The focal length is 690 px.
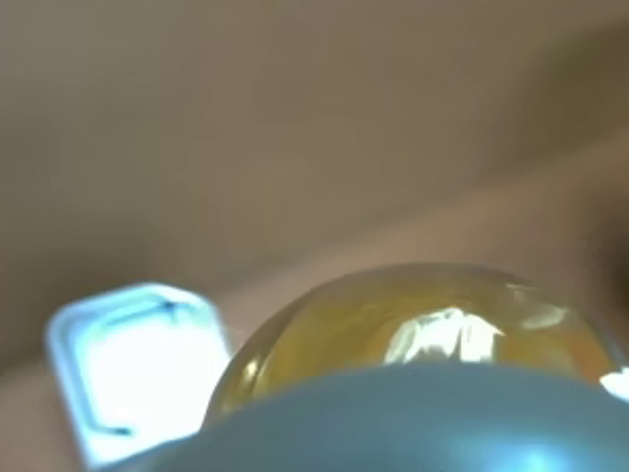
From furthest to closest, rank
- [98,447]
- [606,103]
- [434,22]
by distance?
[606,103] → [434,22] → [98,447]

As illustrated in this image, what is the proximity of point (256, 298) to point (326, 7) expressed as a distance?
0.841 ft

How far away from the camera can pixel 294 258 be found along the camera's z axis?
2.017ft

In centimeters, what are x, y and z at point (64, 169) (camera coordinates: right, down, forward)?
(-14.4, -3.8, 43.3)

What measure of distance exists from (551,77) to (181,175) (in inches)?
13.28

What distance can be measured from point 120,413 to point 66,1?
9.54 inches

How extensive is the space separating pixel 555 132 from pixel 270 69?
1.151 feet

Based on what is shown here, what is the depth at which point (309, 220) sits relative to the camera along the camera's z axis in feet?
1.924

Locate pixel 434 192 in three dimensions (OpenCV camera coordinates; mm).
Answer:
(114, -41, 647)

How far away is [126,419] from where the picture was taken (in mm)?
448

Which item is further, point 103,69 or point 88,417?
point 88,417

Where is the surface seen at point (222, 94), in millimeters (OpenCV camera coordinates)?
(-55, -87, 447)

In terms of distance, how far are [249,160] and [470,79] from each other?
191 millimetres

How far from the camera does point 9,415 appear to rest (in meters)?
0.523

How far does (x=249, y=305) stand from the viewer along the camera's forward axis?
59.0cm

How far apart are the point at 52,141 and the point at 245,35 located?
124 mm

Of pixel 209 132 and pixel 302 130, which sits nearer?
pixel 209 132

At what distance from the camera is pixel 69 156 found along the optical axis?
1.401 ft

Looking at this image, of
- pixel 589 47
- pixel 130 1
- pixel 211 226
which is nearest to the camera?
pixel 130 1

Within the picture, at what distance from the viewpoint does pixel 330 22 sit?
443 mm

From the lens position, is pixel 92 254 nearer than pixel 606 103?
Yes

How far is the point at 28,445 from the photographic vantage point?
0.509 metres

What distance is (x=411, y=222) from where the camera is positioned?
65.6cm
